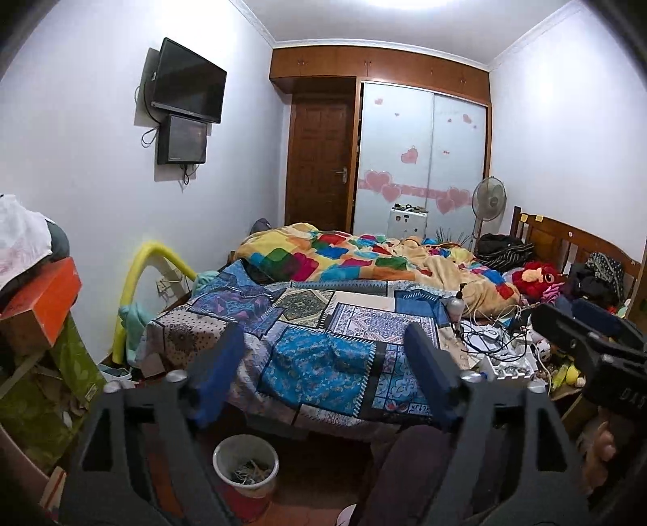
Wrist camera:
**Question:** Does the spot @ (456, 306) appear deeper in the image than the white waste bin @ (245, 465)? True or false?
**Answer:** true

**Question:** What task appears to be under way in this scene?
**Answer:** The task appears to involve tidying or handling items in a cluttered bedroom, although no object is clearly being grasped.

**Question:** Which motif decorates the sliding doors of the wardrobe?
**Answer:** Pink hearts

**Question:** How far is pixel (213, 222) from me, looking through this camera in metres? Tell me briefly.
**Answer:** Around 1.806 m.

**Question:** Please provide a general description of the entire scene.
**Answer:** The scene shows a bedroom with white walls, in which a bed is covered with colourful patterned fabrics and cluttered with cables and other belongings. A screen is mounted on the left wall, while a wooden door and a wardrobe with sliding doors stand at the back. Dark gripper parts with blue sections are visible in the foreground.

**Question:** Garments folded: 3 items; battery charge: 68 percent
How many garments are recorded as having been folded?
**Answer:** The record states that 3 items have been folded.

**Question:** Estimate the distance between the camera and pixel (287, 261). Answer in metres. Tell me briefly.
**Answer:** 1.118 m, roughly.

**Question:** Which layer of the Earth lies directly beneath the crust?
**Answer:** The mantle lies directly beneath the Earth's crust.

